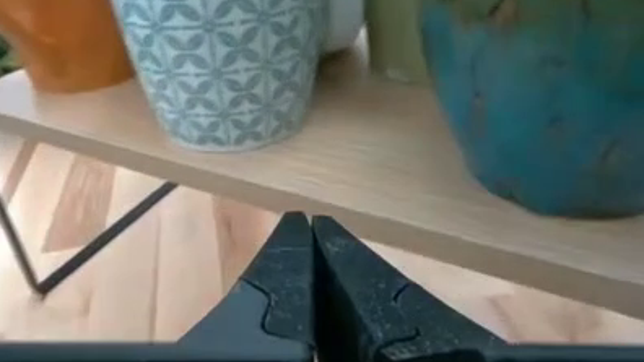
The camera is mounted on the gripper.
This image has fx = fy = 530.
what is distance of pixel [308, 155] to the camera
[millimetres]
184 millimetres

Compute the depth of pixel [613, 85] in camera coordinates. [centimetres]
11.3 centimetres

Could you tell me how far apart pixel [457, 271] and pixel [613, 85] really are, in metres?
0.223 metres

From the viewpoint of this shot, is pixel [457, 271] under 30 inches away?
yes

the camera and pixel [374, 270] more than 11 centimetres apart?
no

